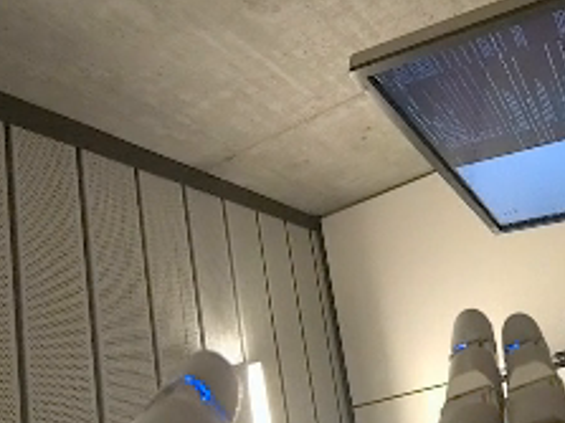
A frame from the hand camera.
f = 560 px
From where the picture was taken, point 231,297 is about 2.15 m away.
From the viewpoint of this photo, point 363,178 is 2.49 m away.
Point 277,330 sits 2.28 m from the camera.
Measured point to point, point 13,214 and point 277,330 are 0.99 m apart.
The depth at point 431,112 is 0.79 m.
